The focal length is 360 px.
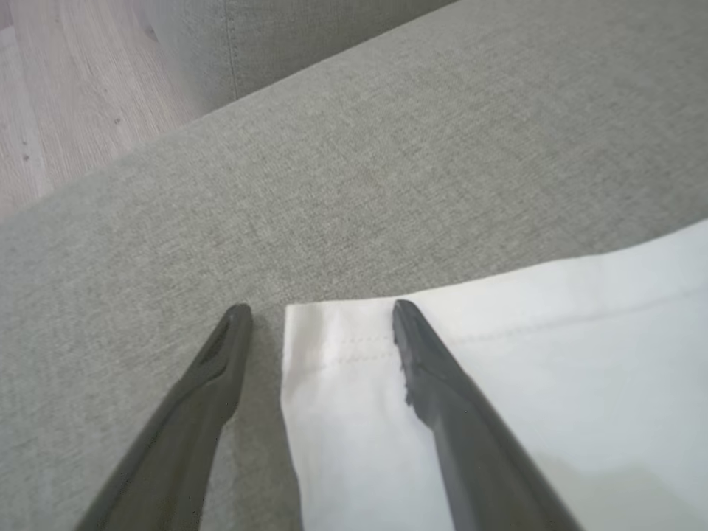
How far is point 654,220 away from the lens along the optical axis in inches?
4.31

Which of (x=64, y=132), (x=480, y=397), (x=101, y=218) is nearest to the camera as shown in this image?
(x=480, y=397)

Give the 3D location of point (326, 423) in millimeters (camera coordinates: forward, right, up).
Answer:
(90, -7, -41)

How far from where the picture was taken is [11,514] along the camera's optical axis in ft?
0.266

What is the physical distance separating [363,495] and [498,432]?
38 millimetres

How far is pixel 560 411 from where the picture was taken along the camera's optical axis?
0.091 metres

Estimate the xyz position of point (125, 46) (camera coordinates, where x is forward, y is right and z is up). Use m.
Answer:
(0.609, -0.406, 0.394)

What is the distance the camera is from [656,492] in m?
0.082

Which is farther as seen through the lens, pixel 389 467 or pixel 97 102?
pixel 97 102

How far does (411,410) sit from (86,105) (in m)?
0.733

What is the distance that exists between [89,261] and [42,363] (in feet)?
0.115

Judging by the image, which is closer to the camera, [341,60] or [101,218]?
[101,218]

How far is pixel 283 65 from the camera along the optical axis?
0.279m

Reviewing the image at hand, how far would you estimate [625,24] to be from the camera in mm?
146

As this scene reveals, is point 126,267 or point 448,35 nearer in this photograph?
point 126,267

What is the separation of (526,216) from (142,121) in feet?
2.092

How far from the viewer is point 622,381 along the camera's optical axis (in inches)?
3.68

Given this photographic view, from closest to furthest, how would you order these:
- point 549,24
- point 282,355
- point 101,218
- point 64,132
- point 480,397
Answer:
point 480,397
point 282,355
point 101,218
point 549,24
point 64,132

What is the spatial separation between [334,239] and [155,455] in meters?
0.075

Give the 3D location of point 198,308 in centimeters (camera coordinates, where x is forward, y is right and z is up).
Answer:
(10.3, -4.7, -1.3)

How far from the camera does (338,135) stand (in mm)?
131

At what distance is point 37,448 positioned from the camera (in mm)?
87

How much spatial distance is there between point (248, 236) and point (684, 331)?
124 mm
